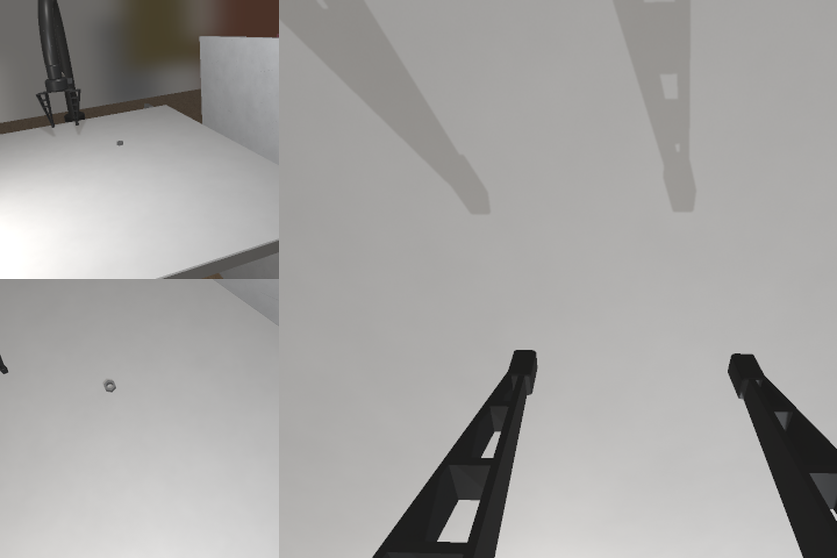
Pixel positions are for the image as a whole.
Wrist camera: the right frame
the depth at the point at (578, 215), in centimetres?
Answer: around 18.3cm
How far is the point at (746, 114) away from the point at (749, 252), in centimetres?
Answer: around 6.5cm
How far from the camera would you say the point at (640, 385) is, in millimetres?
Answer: around 231mm
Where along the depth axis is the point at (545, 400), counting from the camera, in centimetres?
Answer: around 24.2cm
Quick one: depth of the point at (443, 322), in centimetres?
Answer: around 21.9cm
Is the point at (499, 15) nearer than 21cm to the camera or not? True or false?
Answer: true
